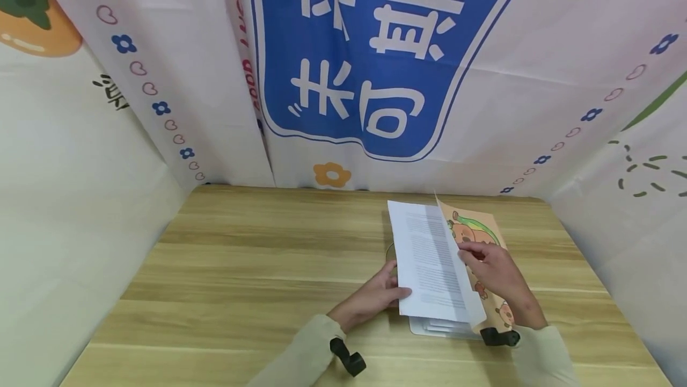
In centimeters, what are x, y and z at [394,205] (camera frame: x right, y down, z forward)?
(10.3, 3.2, 62.3)

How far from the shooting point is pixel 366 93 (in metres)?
0.46

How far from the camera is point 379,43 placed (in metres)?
0.41

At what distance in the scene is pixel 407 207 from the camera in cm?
63.3

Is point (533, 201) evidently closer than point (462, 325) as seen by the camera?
No

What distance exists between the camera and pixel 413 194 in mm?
745

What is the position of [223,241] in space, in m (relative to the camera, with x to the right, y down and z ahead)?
(-0.296, 0.120, 0.596)

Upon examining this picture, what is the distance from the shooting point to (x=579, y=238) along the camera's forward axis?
629 mm

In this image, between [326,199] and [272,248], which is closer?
[272,248]

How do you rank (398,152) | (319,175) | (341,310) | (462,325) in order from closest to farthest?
(341,310)
(462,325)
(398,152)
(319,175)

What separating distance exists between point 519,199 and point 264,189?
2.395 ft

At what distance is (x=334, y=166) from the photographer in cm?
66.3

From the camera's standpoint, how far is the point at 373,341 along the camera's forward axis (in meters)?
0.48

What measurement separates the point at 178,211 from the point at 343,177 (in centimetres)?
43.3

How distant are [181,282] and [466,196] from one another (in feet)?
2.39

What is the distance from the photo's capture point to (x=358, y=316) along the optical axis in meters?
0.42

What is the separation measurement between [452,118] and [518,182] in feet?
1.09

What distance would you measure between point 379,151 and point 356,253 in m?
0.27

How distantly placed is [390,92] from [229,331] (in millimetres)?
553

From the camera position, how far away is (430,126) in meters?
0.53

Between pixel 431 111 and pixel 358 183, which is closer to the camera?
pixel 431 111

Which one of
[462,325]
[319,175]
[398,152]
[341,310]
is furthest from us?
[319,175]

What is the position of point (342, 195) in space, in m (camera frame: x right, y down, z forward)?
(-0.025, 0.005, 0.733)
